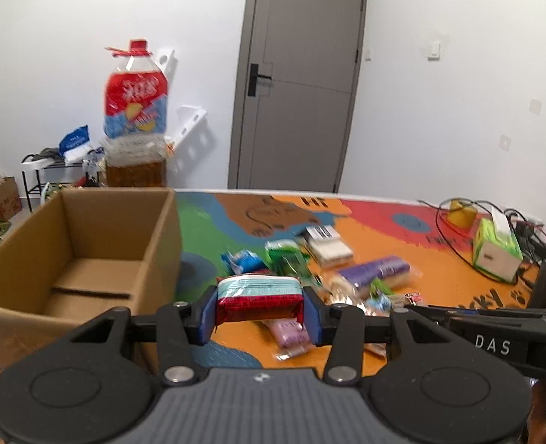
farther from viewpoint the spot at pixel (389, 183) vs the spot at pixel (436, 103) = The spot at pixel (389, 183)
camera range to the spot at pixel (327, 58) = 170 cm
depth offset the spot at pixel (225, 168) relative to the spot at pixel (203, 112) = 34 cm
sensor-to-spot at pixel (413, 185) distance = 131 cm
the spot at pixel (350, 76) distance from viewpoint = 178 cm
